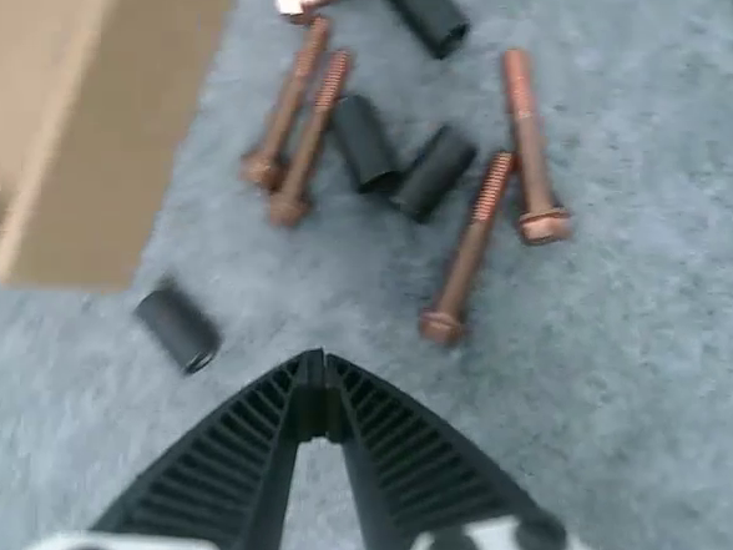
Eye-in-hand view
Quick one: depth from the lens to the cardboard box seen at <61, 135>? 18 centimetres
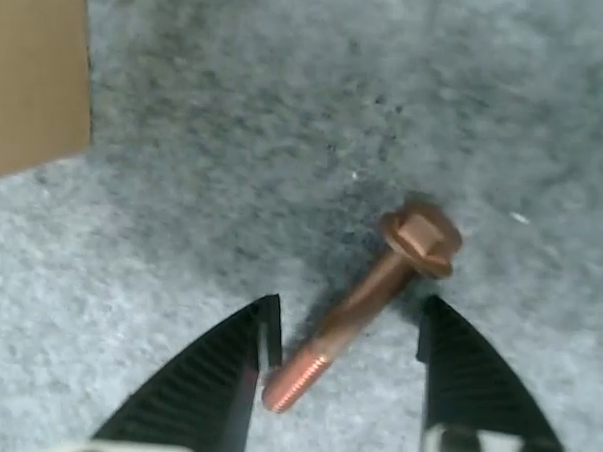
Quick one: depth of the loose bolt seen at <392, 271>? 12 centimetres
